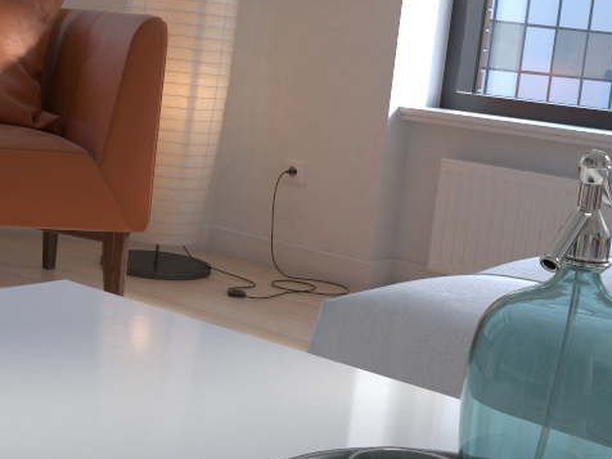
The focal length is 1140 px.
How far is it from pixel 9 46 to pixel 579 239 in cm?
242

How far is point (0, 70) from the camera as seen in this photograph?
2.90m

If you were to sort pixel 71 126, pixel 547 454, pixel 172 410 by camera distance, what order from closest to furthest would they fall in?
pixel 547 454 → pixel 172 410 → pixel 71 126

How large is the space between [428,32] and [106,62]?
4.36 feet

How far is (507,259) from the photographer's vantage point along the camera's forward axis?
3.51 metres

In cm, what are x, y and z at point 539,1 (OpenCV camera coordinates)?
(77, -75, 383)

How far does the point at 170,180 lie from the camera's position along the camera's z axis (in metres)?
3.49

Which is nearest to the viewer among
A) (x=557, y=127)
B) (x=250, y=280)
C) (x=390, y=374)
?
(x=390, y=374)

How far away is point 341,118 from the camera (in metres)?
3.73

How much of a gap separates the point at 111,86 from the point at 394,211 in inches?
51.8

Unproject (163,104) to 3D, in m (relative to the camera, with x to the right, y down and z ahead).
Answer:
(-0.43, -0.38, 3.43)

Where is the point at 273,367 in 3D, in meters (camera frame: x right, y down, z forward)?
(-0.03, 0.13, 1.13)

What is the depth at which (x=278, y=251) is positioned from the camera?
3889 millimetres

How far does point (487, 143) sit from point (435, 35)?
0.43 m

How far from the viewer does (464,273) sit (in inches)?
141

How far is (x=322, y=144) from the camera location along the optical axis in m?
3.78

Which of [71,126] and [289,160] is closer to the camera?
[71,126]

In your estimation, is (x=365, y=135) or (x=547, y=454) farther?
(x=365, y=135)

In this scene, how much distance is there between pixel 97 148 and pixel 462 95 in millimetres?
1533

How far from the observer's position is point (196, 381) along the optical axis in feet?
3.44

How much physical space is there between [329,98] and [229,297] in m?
0.79

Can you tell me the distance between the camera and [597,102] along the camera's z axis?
375cm

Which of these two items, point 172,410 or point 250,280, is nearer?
point 172,410
